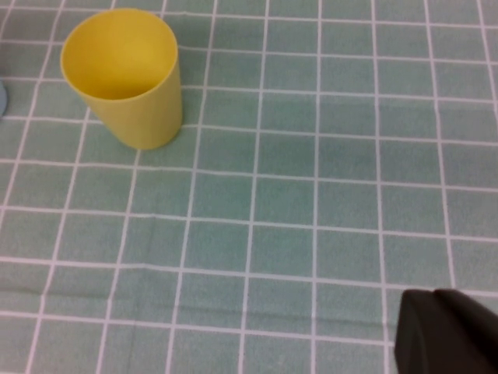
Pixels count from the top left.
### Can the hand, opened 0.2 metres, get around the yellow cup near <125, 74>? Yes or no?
yes

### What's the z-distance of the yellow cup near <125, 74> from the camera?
38.1 centimetres.

